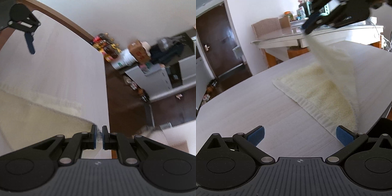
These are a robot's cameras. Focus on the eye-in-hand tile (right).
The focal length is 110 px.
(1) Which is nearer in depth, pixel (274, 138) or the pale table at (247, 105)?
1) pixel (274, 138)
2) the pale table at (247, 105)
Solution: 1
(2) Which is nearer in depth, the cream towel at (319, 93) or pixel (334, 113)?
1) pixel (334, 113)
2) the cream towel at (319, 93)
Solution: 1
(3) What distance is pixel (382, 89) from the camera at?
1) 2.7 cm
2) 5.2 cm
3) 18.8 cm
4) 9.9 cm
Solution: 3
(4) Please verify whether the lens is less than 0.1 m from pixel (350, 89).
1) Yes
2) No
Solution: 2
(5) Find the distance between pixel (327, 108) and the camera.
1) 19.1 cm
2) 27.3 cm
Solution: 1
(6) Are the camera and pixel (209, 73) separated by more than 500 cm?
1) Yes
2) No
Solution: 2
